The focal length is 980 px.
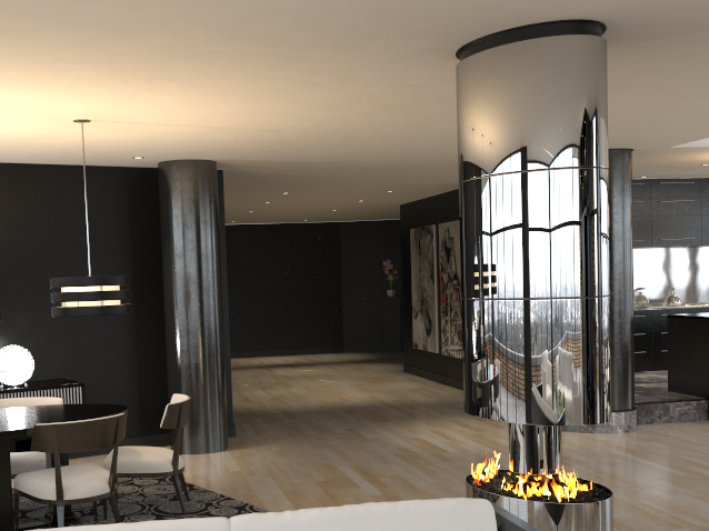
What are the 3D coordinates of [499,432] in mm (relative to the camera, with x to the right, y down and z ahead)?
(1449, 1675, 9792)

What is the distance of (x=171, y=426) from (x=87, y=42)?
9.51ft

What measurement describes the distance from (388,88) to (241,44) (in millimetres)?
1466

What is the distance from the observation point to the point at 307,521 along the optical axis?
132 inches

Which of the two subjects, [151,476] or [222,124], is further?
[222,124]

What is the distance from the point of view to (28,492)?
5.93 m

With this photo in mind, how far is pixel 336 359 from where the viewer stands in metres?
19.0

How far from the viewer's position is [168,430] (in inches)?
376

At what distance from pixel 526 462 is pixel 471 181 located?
55.7 inches

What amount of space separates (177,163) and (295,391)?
5547 millimetres

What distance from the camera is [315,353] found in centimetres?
2034

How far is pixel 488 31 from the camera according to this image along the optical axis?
4721 mm

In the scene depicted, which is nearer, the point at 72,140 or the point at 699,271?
the point at 72,140

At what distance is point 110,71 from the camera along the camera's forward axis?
5194 millimetres

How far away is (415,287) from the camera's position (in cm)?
1535

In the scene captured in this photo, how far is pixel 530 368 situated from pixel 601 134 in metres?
1.12

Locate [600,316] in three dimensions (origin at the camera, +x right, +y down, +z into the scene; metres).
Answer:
(1.14, 0.24, 4.60)

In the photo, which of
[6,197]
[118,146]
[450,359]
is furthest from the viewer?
[450,359]

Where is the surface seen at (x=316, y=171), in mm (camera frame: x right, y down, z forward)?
(-413, -992, 10554)

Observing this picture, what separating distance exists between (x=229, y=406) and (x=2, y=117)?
14.5 ft

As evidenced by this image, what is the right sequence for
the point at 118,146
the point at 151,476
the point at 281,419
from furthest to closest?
the point at 281,419 → the point at 118,146 → the point at 151,476

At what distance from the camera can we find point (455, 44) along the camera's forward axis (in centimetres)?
496

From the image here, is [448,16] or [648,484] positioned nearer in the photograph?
[448,16]
